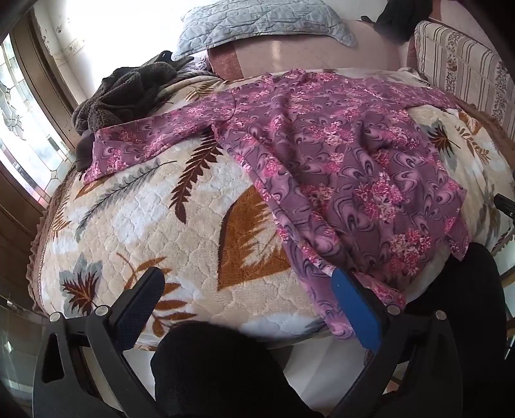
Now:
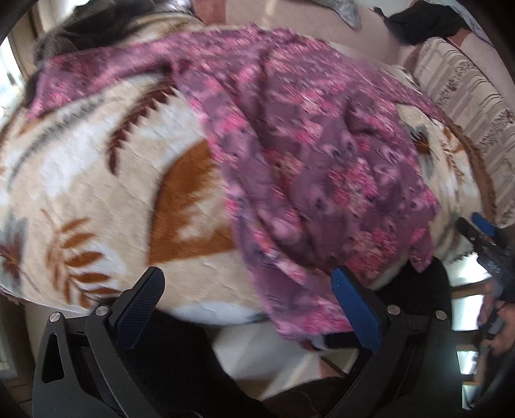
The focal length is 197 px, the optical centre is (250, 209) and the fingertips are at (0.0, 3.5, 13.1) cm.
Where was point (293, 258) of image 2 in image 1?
[336, 265]
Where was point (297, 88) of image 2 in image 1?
[319, 126]
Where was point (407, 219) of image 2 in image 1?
[436, 213]
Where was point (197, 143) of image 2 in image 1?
[248, 190]
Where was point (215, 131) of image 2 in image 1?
[259, 178]
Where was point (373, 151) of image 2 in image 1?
[393, 162]
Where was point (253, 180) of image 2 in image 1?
[294, 210]
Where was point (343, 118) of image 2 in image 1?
[358, 141]
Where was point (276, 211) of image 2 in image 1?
[316, 230]
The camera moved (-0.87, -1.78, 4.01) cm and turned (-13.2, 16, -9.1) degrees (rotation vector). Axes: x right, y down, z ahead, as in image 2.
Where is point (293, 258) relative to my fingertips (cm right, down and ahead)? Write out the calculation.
Match in image 1: (336, 265)
Lens distortion: too large to triangulate
Estimated depth: about 13.9 cm
Right of the camera: about 3.2 cm
Down from the camera: about 3.6 cm
From the fingertips = (right, down, depth) - fingertips = (3.2, 3.6, 13.9) - (0.0, 3.5, 13.1) = (3.2, 0.1, 0.8) cm
Between the fingers? maybe
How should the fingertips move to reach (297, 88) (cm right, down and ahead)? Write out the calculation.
Match in image 1: (319, 126)
Lens distortion: too large to triangulate
Estimated depth: about 24.2 cm
Right of the camera: about 6.9 cm
Down from the camera: about -17.7 cm
From the fingertips = (right, down, depth) - fingertips = (6.9, -17.7, 24.2) - (0.0, 3.5, 13.1) = (6.9, -21.2, 11.1) cm
Between the fingers? no
